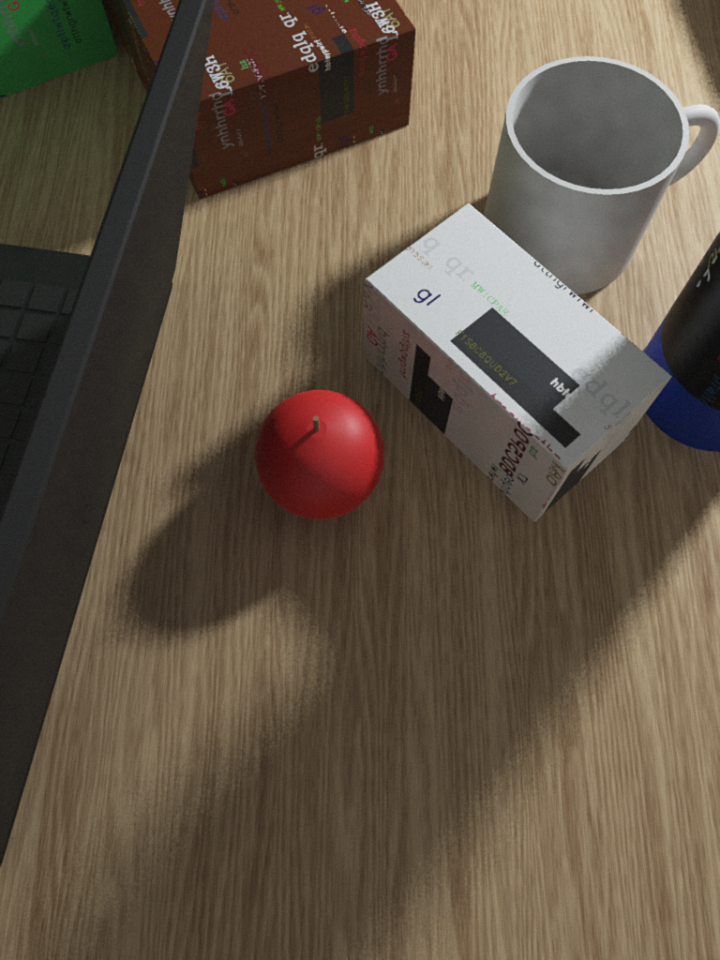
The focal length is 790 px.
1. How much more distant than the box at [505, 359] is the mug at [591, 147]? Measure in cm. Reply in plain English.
In this image, the mug at [591, 147] is behind the box at [505, 359] by roughly 10.3 cm.
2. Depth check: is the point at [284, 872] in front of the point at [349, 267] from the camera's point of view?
Yes
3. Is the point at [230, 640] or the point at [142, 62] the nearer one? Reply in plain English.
When the point at [230, 640] and the point at [142, 62] are compared by distance to the camera, the closer is the point at [230, 640].
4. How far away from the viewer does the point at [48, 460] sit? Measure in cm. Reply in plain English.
The point at [48, 460] appears at a camera distance of 19.8 cm.
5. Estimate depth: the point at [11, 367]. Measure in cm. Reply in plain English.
The distance from the camera to the point at [11, 367] is 41.3 cm.
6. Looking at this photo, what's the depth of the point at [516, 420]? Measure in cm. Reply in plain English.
The point at [516, 420] lies at roughly 34.0 cm from the camera.
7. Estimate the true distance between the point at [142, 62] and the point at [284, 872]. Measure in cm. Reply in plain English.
The real-world distance between the point at [142, 62] and the point at [284, 872] is approximately 44.0 cm.
